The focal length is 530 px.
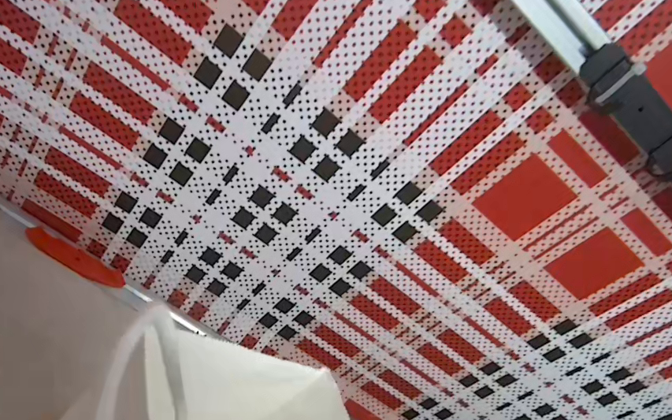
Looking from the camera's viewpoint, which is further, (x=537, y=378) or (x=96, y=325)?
(x=537, y=378)

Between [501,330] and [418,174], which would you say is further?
[501,330]

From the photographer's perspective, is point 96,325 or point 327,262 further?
point 327,262

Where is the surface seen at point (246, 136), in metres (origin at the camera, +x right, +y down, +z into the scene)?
(-0.090, -0.064, 0.525)

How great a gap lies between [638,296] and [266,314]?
16.31 inches

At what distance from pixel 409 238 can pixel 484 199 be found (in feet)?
0.269

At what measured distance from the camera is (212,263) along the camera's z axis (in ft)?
2.005

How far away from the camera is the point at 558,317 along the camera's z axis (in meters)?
0.643

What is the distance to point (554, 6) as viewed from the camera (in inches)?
17.19

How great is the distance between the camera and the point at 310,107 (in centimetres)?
51.1

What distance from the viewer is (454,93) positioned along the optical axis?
50.4cm

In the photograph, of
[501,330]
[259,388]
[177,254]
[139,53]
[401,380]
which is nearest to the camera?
[259,388]

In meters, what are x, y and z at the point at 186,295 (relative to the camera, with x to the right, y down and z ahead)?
(-0.188, 0.099, 0.637)

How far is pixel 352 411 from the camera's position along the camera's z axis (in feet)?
2.448

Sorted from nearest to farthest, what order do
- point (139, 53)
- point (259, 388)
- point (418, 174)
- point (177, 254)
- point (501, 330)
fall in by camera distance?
point (259, 388) < point (139, 53) < point (418, 174) < point (177, 254) < point (501, 330)

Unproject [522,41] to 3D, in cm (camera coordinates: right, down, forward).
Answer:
(14.6, -12.3, 48.1)

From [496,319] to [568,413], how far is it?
7.72 inches

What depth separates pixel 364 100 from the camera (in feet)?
1.665

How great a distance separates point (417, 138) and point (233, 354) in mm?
336

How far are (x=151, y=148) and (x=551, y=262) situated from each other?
0.433 meters

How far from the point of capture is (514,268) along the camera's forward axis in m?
0.608

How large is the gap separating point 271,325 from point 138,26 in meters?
0.357

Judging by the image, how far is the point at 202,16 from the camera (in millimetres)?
468
